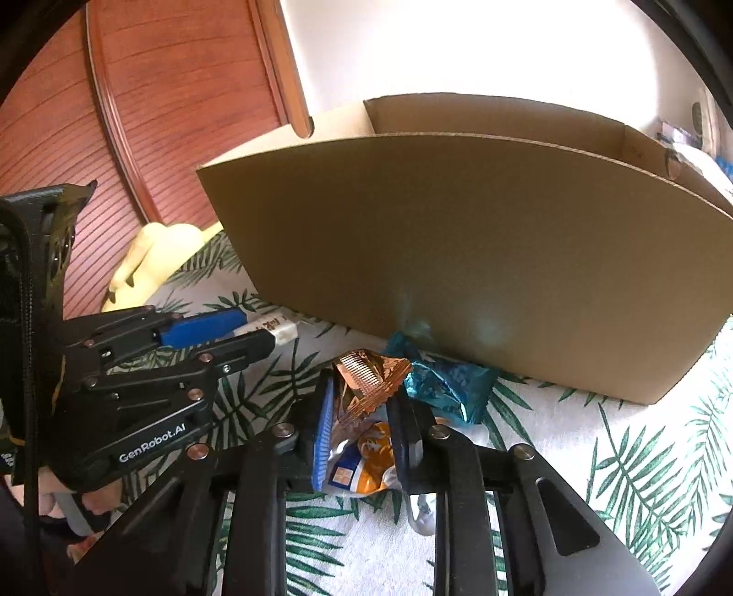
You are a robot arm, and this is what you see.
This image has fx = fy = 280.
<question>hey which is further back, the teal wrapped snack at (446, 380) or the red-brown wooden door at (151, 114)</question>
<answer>The more distant is the red-brown wooden door.</answer>
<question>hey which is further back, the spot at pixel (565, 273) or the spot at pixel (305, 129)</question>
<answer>The more distant is the spot at pixel (305, 129).</answer>
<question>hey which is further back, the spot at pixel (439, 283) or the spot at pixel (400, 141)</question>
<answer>The more distant is the spot at pixel (439, 283).</answer>
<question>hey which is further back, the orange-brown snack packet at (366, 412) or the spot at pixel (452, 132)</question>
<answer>The more distant is the spot at pixel (452, 132).</answer>
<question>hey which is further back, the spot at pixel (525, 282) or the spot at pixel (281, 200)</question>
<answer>The more distant is the spot at pixel (281, 200).</answer>
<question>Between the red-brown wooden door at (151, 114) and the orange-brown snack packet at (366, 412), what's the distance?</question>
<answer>They're about 36.5 inches apart.</answer>
